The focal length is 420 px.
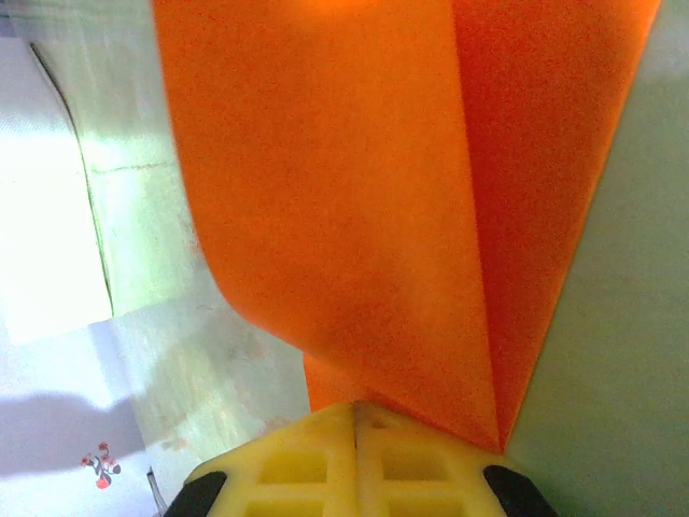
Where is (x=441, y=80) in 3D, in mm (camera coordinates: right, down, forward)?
(13, -25, 58)

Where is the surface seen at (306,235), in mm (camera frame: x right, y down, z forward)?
(-9, -5, 93)

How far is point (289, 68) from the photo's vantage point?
0.082 metres

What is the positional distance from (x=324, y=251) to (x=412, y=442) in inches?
1.61

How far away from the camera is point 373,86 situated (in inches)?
2.64

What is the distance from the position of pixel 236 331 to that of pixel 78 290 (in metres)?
0.344

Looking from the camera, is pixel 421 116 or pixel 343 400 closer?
pixel 421 116

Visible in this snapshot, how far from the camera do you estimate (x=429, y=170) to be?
0.210 ft

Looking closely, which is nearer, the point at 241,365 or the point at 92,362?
the point at 241,365

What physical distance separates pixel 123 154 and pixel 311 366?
182 millimetres

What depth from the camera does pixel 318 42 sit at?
0.241 ft

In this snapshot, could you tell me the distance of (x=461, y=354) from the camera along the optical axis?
6.9 cm

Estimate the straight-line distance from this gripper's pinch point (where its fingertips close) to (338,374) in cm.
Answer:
1.2

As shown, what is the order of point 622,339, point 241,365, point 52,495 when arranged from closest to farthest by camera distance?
1. point 622,339
2. point 241,365
3. point 52,495

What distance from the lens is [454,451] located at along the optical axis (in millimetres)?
68

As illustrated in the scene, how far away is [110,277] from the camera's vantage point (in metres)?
0.400

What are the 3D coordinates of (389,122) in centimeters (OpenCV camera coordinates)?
(0.7, -2.2, 6.7)

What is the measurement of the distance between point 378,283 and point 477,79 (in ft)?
0.129

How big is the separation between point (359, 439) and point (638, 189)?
0.057m

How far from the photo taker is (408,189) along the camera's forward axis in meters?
0.068

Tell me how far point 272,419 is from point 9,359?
24.49 inches

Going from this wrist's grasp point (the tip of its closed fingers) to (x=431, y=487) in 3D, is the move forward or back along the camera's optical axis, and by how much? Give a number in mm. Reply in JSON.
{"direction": "back", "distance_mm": 34}

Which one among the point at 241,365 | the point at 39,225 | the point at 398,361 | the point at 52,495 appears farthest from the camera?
the point at 52,495

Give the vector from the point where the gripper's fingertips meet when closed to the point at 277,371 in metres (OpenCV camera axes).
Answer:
(-0.024, -0.001, 0.040)

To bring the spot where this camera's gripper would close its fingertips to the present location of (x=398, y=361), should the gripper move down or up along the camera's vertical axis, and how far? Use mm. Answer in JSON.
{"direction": "up", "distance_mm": 17}

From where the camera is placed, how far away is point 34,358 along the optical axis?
591 millimetres

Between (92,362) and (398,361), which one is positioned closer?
(398,361)
